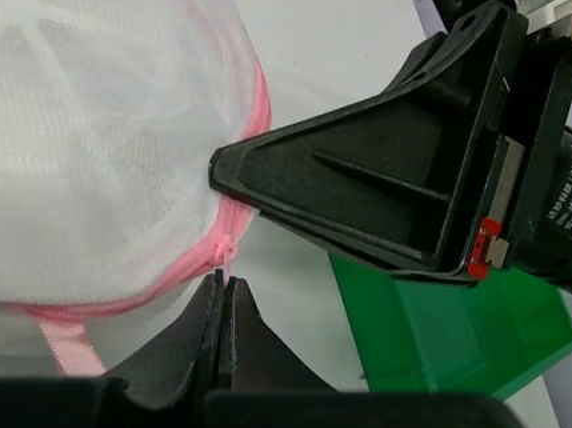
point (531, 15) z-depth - 22 centimetres
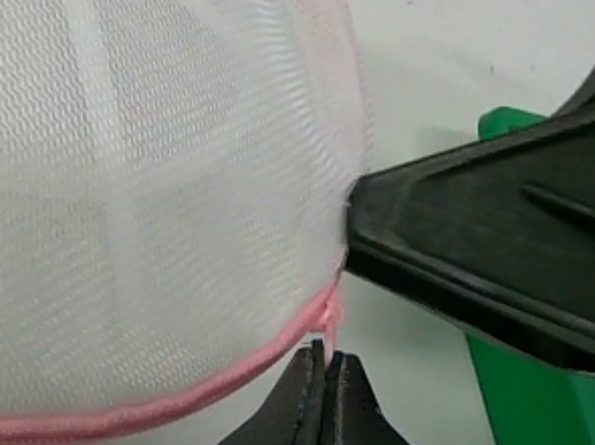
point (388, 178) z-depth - 15 centimetres
